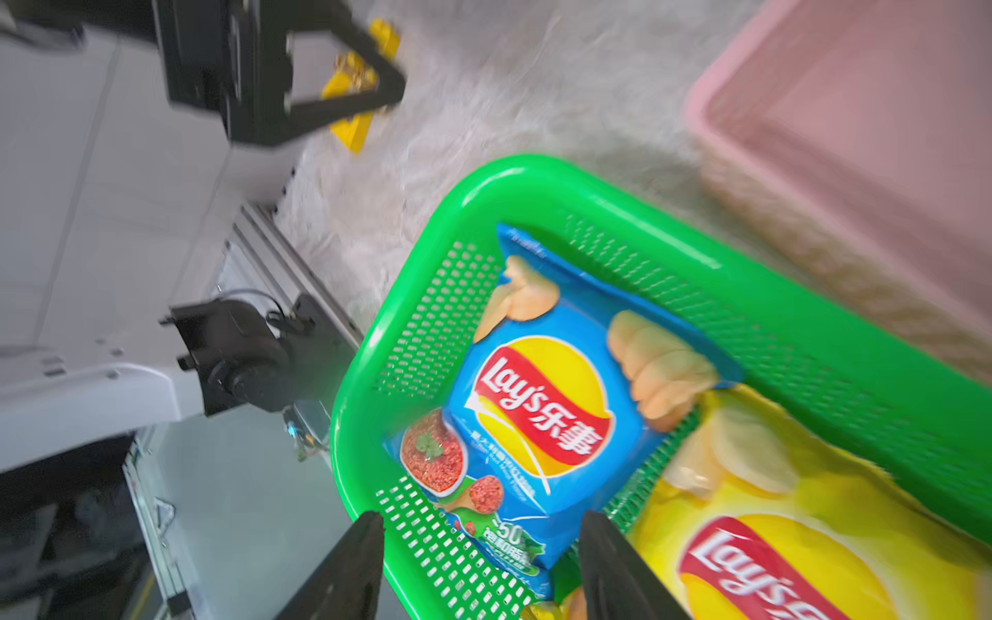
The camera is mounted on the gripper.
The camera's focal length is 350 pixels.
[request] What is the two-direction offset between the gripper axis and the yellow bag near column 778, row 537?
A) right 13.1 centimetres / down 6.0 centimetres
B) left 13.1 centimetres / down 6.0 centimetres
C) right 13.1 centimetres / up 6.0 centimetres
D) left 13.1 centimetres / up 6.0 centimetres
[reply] A) right 13.1 centimetres / down 6.0 centimetres
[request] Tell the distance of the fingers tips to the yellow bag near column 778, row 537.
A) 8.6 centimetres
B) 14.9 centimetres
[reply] B) 14.9 centimetres
